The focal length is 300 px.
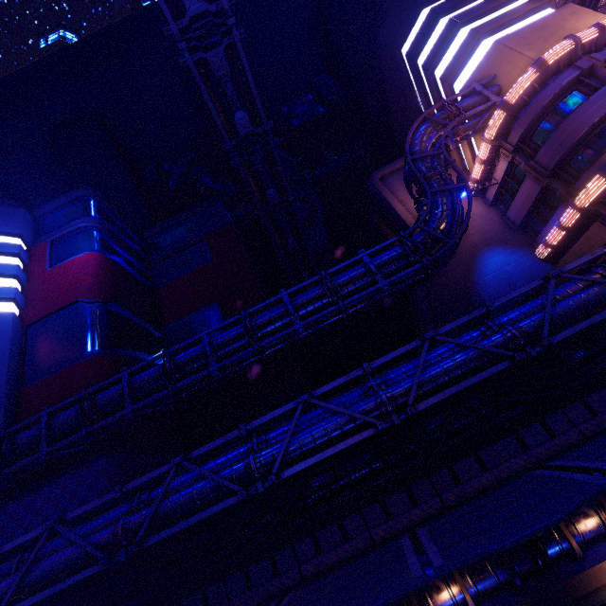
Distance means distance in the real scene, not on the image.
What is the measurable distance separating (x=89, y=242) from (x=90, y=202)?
20.2 ft

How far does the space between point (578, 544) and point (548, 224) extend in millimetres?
19108

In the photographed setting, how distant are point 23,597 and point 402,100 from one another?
42.1 meters

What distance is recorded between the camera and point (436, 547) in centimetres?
697

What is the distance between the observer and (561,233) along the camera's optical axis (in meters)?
19.6

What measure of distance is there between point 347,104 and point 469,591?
6426cm

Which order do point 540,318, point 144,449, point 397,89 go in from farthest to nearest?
1. point 397,89
2. point 144,449
3. point 540,318

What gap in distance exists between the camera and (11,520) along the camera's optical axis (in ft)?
53.0

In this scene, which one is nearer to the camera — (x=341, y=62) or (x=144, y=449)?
(x=144, y=449)

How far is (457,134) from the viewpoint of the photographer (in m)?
21.3

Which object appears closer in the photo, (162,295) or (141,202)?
(162,295)

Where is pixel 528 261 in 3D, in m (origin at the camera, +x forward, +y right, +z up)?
(22.25, 16.58, 3.02)

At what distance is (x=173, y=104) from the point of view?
178ft

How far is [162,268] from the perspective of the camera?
34.2 metres

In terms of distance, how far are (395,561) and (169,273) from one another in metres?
32.9

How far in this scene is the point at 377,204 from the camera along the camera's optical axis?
94.2 feet

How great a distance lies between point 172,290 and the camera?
32.1 metres

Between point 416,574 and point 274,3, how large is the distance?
69147 millimetres

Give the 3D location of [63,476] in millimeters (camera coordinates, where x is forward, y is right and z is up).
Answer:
(16609, -13106, -9524)

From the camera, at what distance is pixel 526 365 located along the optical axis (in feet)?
36.3

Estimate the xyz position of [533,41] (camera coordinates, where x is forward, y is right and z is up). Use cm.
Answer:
(2039, 1552, 1762)

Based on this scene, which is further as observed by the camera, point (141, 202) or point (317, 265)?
point (141, 202)

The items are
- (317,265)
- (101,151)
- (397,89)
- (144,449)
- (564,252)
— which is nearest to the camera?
(144,449)
